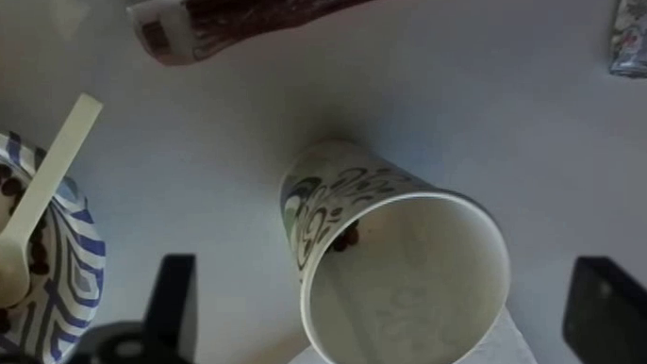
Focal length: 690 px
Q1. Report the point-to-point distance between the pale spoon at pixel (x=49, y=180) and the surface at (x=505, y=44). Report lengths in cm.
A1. 24.1 cm

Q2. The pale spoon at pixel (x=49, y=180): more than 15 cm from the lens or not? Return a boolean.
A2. true

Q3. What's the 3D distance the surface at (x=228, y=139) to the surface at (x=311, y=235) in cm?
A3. 9.4 cm

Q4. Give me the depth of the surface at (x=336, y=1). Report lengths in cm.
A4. 33.8 cm

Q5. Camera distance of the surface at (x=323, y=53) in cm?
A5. 35.4 cm

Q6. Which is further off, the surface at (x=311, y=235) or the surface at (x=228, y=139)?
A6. the surface at (x=228, y=139)

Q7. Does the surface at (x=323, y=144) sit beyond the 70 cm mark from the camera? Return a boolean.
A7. false

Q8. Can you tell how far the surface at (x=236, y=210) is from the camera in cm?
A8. 37.3 cm

